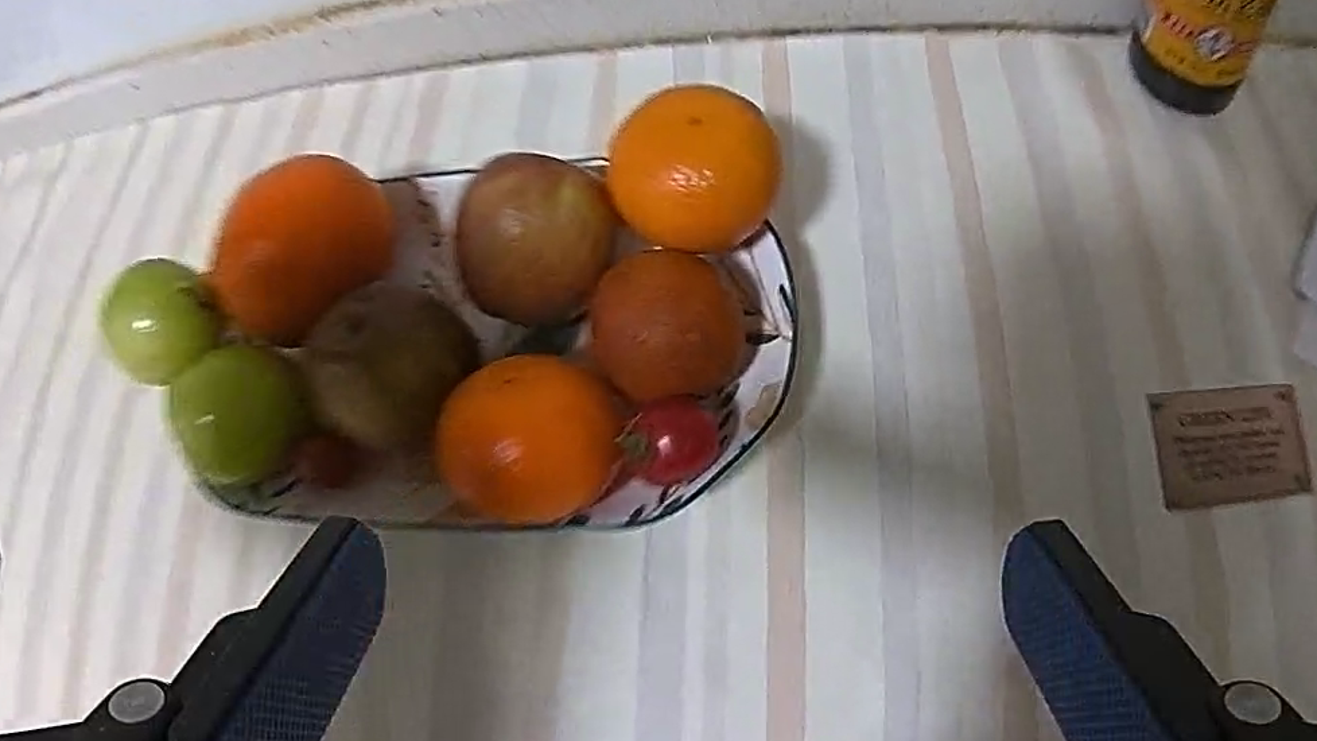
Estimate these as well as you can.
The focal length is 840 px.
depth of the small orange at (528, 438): 24.9 cm
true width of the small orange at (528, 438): 6.0 cm
